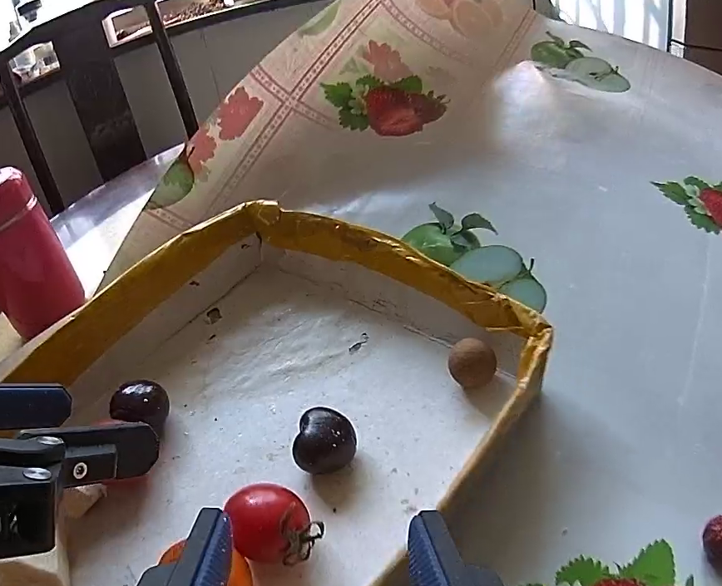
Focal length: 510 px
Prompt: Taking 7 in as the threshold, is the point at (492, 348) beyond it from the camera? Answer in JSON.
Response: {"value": true}

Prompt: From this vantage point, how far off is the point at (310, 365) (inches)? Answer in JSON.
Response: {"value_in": 9.7}

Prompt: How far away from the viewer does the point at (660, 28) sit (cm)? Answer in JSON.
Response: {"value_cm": 114.9}

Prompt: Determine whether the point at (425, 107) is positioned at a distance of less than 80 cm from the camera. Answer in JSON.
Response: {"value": true}

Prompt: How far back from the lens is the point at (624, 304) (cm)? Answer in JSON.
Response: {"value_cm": 23.9}

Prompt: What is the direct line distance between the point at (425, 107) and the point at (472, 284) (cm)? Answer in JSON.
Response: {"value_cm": 20.7}

